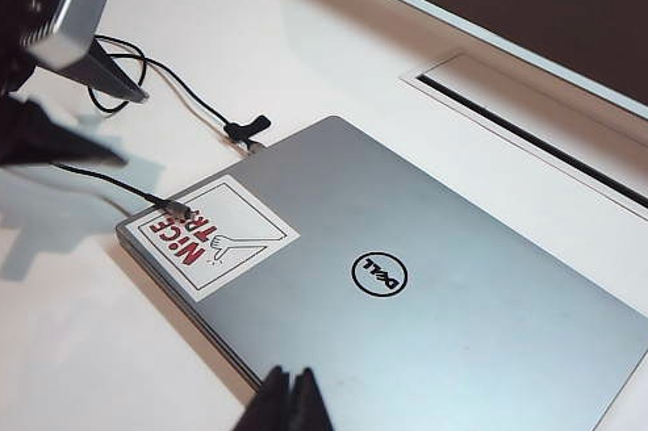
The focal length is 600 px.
How far does the TCP still need to travel forward to reach the level of the silver Dell laptop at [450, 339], in cm? Return JSON.
=> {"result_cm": 21.0}
So is the Dell logo at [379, 273] left of the fingers, or right of them? Return JSON.
=> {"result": "right"}
left/right distance from the fingertips to the silver Dell laptop
I need it in cm. Return JSON. Positive means right.
=> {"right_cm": 6.9}
The Dell logo at [379, 273]: how far in front of the fingers, along the direction the hand points, in cm? Return JSON.
=> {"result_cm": 25.9}
